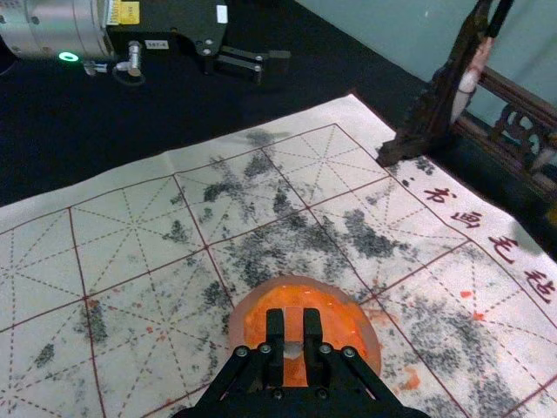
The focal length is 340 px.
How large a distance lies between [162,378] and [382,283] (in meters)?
0.17

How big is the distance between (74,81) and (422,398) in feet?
1.75

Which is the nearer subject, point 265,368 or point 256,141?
point 265,368

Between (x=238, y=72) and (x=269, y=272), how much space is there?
164mm

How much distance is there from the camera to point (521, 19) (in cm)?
34.2

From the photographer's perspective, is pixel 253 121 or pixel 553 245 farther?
pixel 253 121

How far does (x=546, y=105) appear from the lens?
9.39 inches

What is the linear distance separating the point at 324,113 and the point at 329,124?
23 millimetres

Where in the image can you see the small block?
(294, 322)

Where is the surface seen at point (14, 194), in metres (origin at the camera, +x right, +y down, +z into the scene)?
(-0.252, -0.014, 0.326)

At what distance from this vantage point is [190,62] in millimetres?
497

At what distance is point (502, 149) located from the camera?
0.912 ft

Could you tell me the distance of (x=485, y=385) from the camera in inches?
8.43

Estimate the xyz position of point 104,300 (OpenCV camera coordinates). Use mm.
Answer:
(-130, 69, 258)

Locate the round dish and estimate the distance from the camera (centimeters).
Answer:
[238,329], 22.9 centimeters

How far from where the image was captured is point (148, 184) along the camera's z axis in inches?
13.20

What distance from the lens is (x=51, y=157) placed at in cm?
36.1

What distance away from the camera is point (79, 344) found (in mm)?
235

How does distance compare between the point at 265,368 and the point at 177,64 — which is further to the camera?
the point at 177,64
